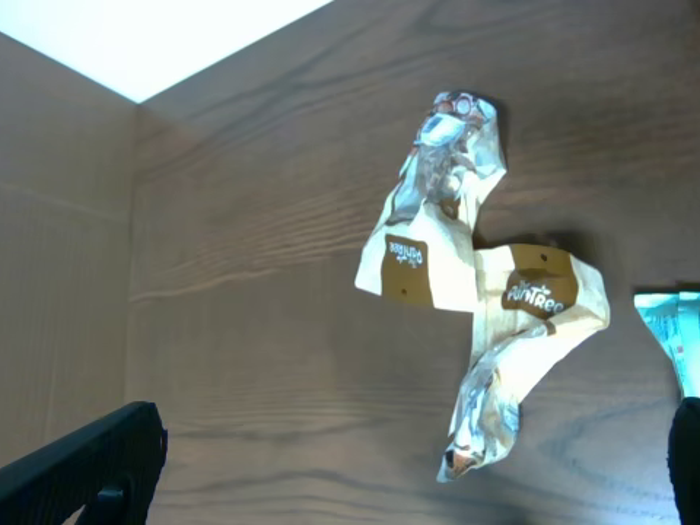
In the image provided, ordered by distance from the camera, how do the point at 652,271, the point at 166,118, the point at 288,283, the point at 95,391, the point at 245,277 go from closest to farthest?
the point at 652,271, the point at 288,283, the point at 245,277, the point at 95,391, the point at 166,118

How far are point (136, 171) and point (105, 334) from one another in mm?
268

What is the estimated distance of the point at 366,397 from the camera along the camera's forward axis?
494 mm

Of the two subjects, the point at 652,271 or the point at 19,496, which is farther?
the point at 652,271

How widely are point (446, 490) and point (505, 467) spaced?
0.061 metres

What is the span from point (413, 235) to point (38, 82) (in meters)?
0.610

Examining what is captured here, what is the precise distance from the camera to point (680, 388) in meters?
0.346

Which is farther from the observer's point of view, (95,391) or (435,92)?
(95,391)

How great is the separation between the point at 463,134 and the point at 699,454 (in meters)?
0.401

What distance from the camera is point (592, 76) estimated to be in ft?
1.401

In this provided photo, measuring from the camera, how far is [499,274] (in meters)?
0.421

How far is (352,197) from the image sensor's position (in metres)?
0.552

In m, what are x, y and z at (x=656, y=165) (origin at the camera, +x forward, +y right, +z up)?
(0.384, 0.263, 0.083)

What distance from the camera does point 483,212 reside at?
1.511 ft

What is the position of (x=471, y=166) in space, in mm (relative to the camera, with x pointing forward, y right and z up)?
(444, 117, 91)

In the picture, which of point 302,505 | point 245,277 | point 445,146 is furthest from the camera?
point 245,277

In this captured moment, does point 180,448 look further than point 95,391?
No

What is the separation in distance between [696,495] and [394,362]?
0.409m

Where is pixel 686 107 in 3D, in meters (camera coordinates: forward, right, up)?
(0.380, 0.287, 0.133)

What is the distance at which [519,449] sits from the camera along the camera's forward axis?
15.86 inches

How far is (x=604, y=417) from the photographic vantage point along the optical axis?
372 millimetres

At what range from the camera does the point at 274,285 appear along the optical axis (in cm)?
59.0

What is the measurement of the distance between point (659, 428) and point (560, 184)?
221 millimetres
